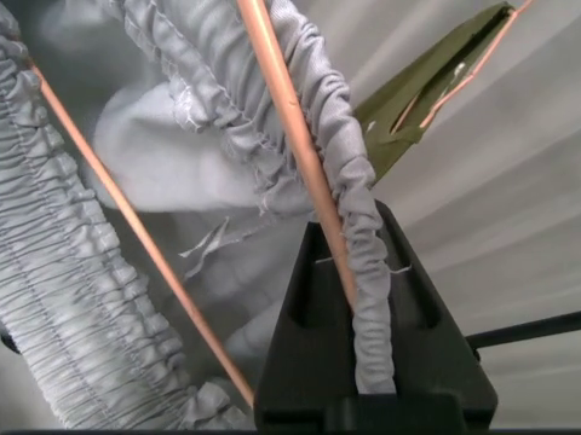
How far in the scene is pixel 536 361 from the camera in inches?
44.78

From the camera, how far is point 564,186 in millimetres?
900

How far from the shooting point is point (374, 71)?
3.738 ft

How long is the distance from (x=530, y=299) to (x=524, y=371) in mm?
272

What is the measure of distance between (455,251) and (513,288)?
19.4 cm

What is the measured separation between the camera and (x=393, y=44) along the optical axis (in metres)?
1.067

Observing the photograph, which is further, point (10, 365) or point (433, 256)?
point (433, 256)

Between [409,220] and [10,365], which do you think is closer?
[10,365]

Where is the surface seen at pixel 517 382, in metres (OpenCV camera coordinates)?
(0.744, 0.543, 1.218)

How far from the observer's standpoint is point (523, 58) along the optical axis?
0.864 metres

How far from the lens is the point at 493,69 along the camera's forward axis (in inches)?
36.07

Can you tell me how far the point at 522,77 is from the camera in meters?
0.880

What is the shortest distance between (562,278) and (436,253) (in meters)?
0.354

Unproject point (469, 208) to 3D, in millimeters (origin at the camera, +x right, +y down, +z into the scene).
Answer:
(514, -27, 1088)

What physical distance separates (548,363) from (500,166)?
2.060ft

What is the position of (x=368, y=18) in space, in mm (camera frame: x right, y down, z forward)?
(223, -568, 1090)

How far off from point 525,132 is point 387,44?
0.446 meters

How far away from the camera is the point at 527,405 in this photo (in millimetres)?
1232

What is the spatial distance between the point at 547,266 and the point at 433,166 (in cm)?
41.7

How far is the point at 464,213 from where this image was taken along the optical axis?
110.3 cm

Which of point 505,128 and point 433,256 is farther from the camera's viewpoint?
point 433,256
